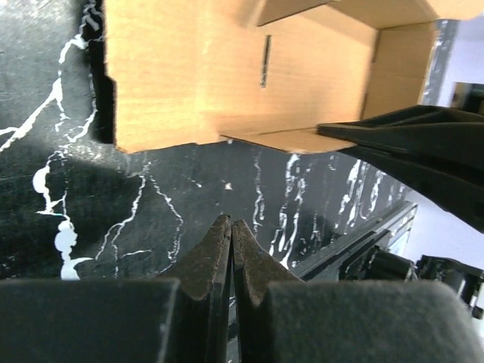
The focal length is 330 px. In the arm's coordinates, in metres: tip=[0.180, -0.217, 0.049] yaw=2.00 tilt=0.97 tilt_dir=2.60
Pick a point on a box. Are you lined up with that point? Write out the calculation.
Box: at (247, 70)
Going straight down, the gripper lands at: (176, 201)
Error right in the image ≈ 0.056 m
Error up in the image ≈ 0.062 m
Image right, in the arm's axes = (cos(yaw), sin(yaw)) = (cos(2.00), sin(2.00)) = (-0.416, 0.909)
Image up, in the arm's axes = (-sin(yaw), cos(yaw)) = (-0.909, -0.416)
Move = error right * image right + error up * image up = 0.056 * (-0.416, 0.909) + 0.062 * (-0.909, -0.416) = (-0.080, 0.025) m
Goal = tip + move = (0.180, -0.217) + (-0.080, 0.025) = (0.100, -0.192) m
Distance to move = sqrt((-0.080)^2 + 0.025^2) = 0.084 m
Lined up (within 0.02 m)? 0.084 >= 0.02, so no
